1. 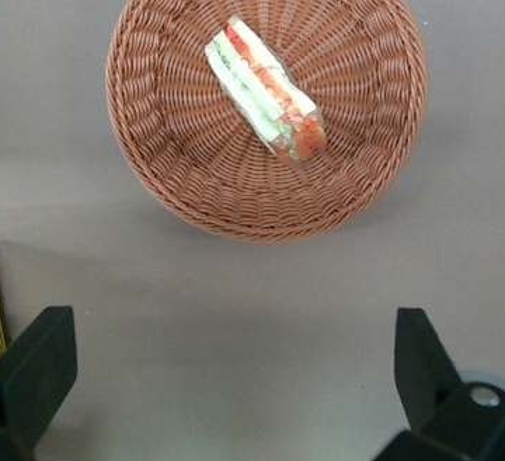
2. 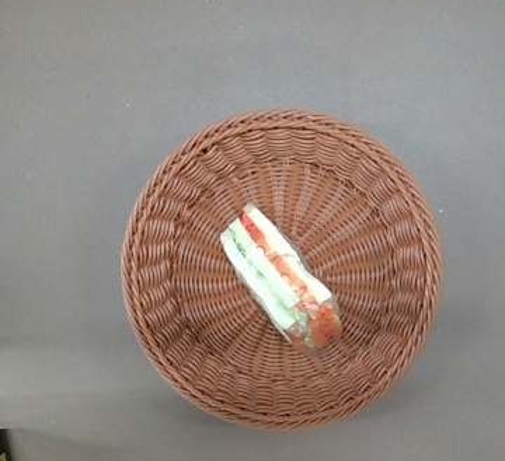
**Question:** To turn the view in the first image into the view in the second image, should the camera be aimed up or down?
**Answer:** Up.

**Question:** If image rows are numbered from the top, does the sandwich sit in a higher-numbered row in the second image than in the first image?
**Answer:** Yes.

